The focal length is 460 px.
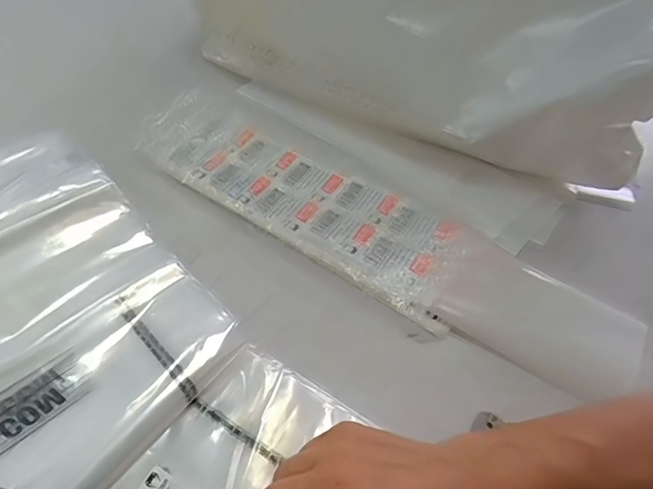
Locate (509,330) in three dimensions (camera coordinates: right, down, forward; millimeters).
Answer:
(148, 71, 392)

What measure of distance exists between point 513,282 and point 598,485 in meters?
0.182

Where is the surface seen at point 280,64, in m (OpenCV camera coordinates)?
(-0.055, -0.211, 0.538)

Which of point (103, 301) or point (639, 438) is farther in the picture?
point (103, 301)

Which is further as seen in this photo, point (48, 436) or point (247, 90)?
point (247, 90)

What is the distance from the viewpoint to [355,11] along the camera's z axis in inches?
19.18

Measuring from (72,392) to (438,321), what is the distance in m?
0.287

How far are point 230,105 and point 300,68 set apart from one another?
9.4 centimetres

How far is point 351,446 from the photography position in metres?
0.281

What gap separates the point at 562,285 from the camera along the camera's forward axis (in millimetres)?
424

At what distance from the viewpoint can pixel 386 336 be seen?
1.284ft

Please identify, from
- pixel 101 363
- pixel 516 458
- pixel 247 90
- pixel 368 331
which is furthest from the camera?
pixel 247 90

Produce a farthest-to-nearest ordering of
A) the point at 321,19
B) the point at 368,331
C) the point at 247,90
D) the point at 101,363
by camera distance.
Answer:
the point at 247,90 → the point at 321,19 → the point at 368,331 → the point at 101,363

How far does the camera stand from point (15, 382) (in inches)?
12.29

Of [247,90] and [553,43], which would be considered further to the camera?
[247,90]

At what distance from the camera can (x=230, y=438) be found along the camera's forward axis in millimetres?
316

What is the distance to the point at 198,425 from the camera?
12.57 inches

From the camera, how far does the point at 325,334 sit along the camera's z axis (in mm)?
398

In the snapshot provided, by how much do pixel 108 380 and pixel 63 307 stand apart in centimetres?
7.9

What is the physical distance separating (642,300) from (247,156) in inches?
15.12

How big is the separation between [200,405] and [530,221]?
0.346 metres

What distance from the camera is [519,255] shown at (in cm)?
44.4

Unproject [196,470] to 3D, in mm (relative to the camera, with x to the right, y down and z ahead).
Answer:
(-88, 152, 302)
